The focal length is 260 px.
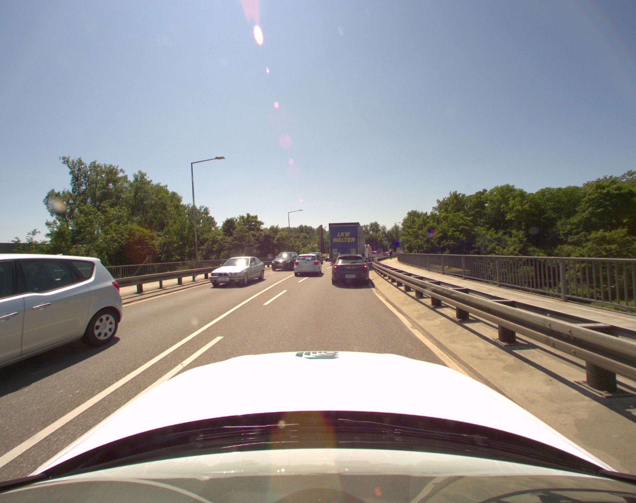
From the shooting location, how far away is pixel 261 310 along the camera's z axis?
22.9 ft

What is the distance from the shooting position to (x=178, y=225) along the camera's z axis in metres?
48.7

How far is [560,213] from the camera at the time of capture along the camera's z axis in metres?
62.6

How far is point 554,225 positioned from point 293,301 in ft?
263

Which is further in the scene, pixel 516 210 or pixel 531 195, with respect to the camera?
pixel 531 195

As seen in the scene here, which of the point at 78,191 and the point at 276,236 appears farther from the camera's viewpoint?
the point at 78,191

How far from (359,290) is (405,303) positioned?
3.26m

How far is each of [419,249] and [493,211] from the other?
27588 millimetres

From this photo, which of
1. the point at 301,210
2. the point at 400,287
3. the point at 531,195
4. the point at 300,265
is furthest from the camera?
the point at 531,195

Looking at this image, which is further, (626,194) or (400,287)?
(626,194)

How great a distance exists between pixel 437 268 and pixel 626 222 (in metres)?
63.1

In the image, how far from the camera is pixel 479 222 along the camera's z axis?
65067 millimetres

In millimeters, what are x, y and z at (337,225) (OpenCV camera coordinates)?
(1614, -2186, 22321)

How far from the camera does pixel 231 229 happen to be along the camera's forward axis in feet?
153

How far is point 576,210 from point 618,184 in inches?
365

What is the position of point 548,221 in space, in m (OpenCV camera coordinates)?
(56.47, -7.29, 65.10)

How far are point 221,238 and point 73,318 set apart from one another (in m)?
41.0

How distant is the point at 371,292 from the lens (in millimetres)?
9693

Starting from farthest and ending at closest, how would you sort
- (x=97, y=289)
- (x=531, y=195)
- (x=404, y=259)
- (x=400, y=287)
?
(x=531, y=195) → (x=404, y=259) → (x=400, y=287) → (x=97, y=289)

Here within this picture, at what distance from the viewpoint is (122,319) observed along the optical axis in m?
4.89

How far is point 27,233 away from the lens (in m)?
57.9

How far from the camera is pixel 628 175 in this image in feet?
199

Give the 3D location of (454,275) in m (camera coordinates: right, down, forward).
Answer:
(6.30, 1.11, 12.20)
